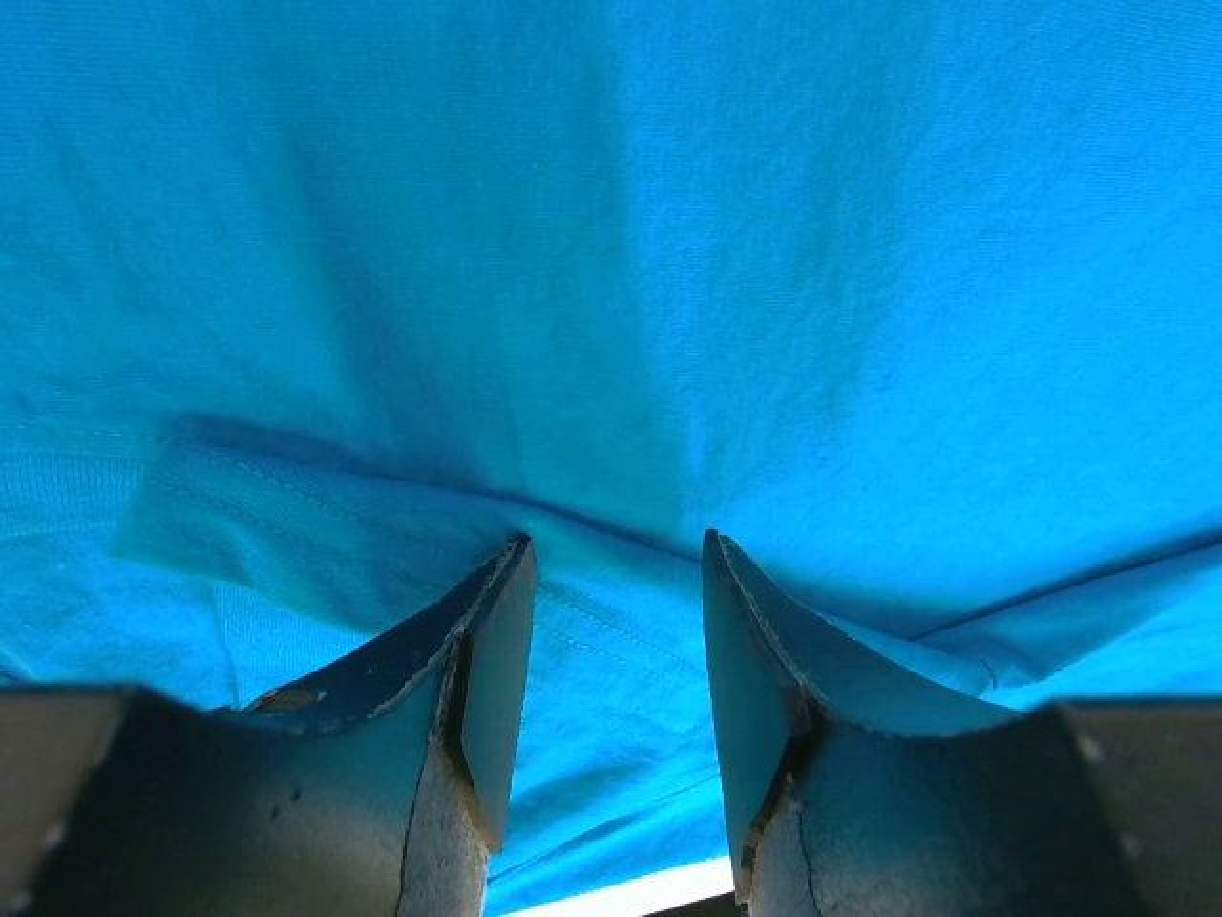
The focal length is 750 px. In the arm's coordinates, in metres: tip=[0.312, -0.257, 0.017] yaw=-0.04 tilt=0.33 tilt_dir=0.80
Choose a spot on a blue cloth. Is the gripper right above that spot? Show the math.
Blue cloth: pixel (388, 287)
Where the gripper would land: (610, 546)
Error right in the picture ≈ -0.032 m
Error up in the picture ≈ 0.059 m
Picture right, in the arm's axes = (cos(yaw), sin(yaw)) = (cos(-0.04), sin(-0.04)) = (0.999, -0.040)
Picture up, in the arm's axes = (-sin(yaw), cos(yaw)) = (0.040, 0.999)
Move = error right · picture right + error up · picture up = -0.032 · (0.999, -0.040) + 0.059 · (0.040, 0.999) = (-0.030, 0.060) m
Target = tip + move = (0.312, -0.257) + (-0.030, 0.060) = (0.282, -0.197) m
Length of the move = √((-0.030)² + 0.060²) = 0.067 m
Lined up (within 0.02 m)? 0.067 ≥ 0.02, so no
